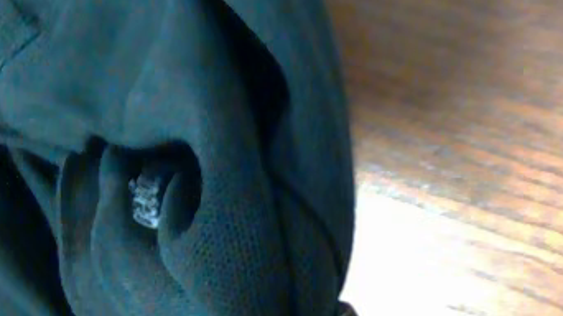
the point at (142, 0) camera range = 0.17 m
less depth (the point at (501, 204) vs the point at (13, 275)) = the point at (501, 204)
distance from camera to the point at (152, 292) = 0.17 m
